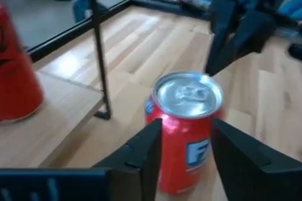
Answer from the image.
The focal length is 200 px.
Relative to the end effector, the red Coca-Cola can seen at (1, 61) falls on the left.
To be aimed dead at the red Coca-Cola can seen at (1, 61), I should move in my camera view up.
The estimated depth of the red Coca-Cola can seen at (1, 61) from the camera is 17 cm.
